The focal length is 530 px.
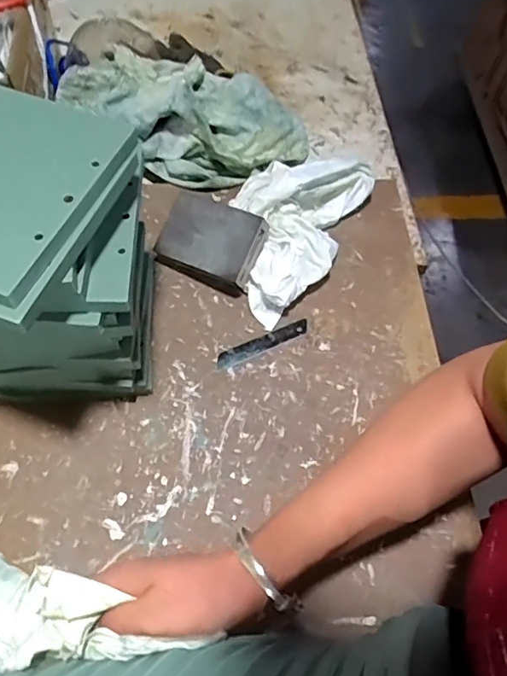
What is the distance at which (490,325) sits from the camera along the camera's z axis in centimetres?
155.5

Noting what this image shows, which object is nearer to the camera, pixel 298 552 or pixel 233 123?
pixel 298 552

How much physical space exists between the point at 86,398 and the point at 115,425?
0.038 metres

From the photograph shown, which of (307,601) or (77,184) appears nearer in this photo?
(77,184)

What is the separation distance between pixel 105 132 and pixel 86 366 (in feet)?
0.594

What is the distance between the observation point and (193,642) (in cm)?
29.1

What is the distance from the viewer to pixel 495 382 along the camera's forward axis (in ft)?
1.014

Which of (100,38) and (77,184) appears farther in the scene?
(100,38)

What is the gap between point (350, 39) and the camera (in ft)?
2.563

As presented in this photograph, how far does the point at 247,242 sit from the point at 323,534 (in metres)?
0.293

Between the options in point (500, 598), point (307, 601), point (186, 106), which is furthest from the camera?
point (186, 106)

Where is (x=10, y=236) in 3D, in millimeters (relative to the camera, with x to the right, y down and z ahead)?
(-141, -59, 308)

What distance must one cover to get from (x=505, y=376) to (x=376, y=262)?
0.293m

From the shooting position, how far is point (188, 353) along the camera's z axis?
0.508 metres

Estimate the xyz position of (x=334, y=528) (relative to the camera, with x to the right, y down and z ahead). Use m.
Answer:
(0.050, 0.119, 0.322)

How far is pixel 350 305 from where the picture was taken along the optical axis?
54.1 cm

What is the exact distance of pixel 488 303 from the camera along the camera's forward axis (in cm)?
154.0

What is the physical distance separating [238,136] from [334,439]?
359 mm

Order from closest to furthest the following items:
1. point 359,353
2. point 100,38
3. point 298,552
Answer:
point 298,552, point 359,353, point 100,38

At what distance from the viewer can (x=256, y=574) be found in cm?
30.9

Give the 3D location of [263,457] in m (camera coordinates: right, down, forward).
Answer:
(0.008, 0.105, 0.453)

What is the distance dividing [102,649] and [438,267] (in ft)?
4.906

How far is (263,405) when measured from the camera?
48.1cm
